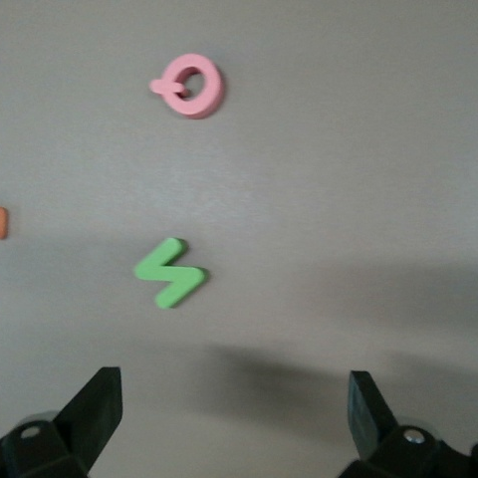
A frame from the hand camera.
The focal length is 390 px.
**Question:** Q: in the gripper frame, how should the end effector translate to align with the pink round letter? Roughly is fine.
**Answer:** Left 4 centimetres, up 14 centimetres.

**Question:** Would the pink round letter remain out ahead of the end effector after it moves 3.6 centimetres forward? Reply YES or NO.
**Answer:** YES.

